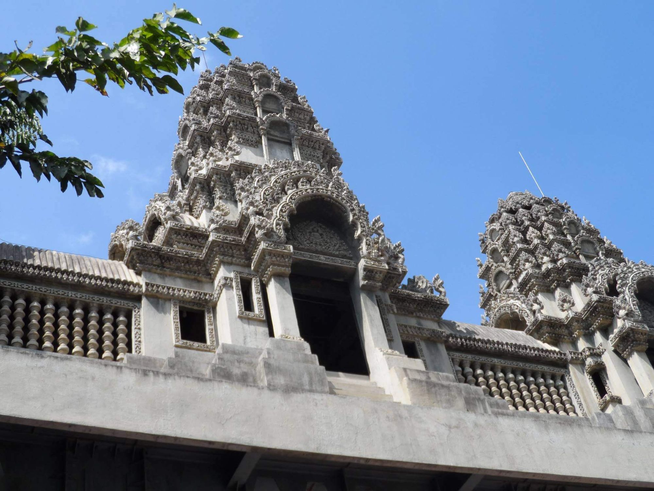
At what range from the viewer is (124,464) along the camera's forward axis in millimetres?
9500

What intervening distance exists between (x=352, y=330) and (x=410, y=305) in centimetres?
143

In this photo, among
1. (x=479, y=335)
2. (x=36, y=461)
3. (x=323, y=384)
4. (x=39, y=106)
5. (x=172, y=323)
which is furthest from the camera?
(x=479, y=335)

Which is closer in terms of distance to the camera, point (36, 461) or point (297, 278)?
point (36, 461)

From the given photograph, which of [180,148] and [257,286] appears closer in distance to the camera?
[257,286]

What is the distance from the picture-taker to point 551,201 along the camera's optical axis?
930 inches

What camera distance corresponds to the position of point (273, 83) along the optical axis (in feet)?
73.7

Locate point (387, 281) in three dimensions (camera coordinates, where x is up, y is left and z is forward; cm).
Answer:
(-73, -123, 1606)

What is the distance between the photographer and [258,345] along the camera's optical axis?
1397 centimetres

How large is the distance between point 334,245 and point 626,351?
7.30m

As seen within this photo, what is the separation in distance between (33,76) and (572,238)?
17.4m

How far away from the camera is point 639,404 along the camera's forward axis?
45.2 ft

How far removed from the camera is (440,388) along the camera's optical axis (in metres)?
12.4

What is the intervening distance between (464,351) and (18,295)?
9139 mm

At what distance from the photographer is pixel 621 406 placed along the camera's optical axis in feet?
43.4

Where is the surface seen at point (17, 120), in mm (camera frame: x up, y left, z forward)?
(1390, 3436, 8797)

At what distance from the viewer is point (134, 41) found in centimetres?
800

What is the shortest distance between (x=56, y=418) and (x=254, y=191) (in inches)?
320

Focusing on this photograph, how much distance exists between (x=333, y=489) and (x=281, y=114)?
1251 cm

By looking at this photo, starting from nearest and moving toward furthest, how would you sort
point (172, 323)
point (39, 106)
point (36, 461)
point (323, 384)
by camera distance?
1. point (39, 106)
2. point (36, 461)
3. point (323, 384)
4. point (172, 323)

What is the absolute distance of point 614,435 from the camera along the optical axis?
39.0ft

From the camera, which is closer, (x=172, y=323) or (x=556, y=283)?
(x=172, y=323)

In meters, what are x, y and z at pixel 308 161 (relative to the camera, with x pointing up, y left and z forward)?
(2.02, 0.44, 18.97)
